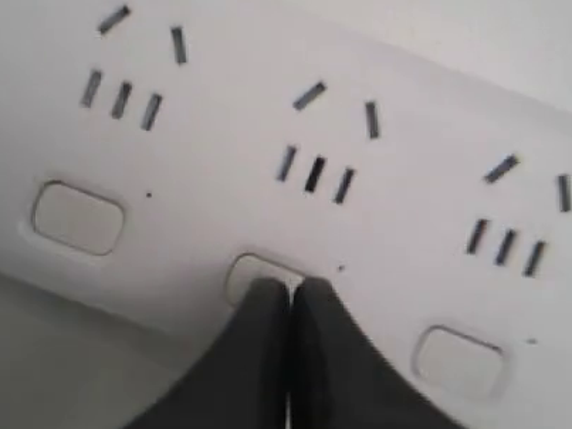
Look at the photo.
Q: Side offset from my fingertips to the power strip (centimeters)? Number only. Positive means left.
A: +3.7
Q: How far does the TCP still need to travel forward to reach the level of the power strip (centimeters)? Number only.
A: 3.3
